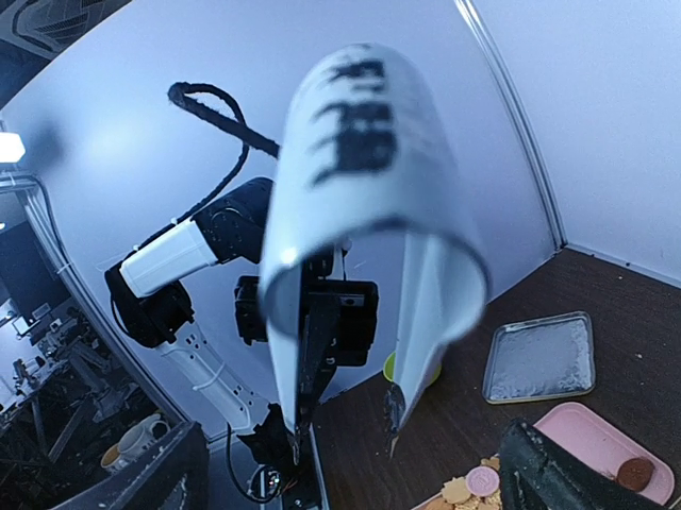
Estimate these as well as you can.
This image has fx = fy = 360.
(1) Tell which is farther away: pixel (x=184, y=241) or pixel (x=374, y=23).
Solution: pixel (x=374, y=23)
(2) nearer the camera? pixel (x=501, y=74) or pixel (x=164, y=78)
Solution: pixel (x=164, y=78)
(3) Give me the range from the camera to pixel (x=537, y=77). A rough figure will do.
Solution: around 60 centimeters
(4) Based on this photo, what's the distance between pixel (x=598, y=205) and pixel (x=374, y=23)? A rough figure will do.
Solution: around 59 centimeters
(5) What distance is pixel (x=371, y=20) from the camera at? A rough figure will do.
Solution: around 62 centimeters
